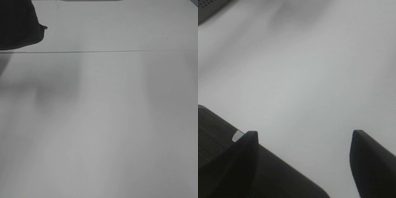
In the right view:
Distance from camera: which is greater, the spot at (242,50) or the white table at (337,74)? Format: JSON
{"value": "spot at (242,50)"}
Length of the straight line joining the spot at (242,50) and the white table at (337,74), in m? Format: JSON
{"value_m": 0.234}
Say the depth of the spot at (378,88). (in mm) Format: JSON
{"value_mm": 387}
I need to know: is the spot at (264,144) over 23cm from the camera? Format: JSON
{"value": true}
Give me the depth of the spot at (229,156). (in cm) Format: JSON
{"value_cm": 8.9}
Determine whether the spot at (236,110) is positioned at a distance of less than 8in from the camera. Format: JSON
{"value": false}
